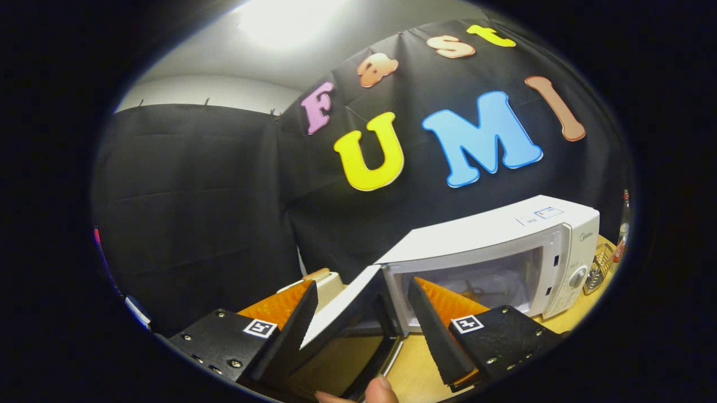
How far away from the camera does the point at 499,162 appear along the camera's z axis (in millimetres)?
424

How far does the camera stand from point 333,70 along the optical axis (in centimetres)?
79.5

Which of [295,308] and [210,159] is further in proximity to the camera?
[210,159]

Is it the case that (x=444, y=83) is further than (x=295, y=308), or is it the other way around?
(x=444, y=83)

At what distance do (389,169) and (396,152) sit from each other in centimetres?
7.5

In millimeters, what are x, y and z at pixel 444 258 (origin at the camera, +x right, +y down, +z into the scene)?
(130, 99, 246)

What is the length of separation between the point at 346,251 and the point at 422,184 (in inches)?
18.37

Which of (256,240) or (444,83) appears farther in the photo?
(256,240)

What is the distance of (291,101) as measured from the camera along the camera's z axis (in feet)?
6.025

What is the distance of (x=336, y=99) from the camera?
78.9 cm

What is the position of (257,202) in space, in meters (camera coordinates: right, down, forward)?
(-0.534, 0.001, 0.877)

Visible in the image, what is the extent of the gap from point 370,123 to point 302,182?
482mm

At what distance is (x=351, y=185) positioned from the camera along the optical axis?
0.761m

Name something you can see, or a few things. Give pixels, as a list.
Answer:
- wooden table [417, 371]

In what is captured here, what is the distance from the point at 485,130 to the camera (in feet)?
1.411

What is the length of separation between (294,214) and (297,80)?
2.085 m

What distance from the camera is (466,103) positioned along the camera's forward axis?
0.449 meters

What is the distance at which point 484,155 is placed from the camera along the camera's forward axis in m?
0.449
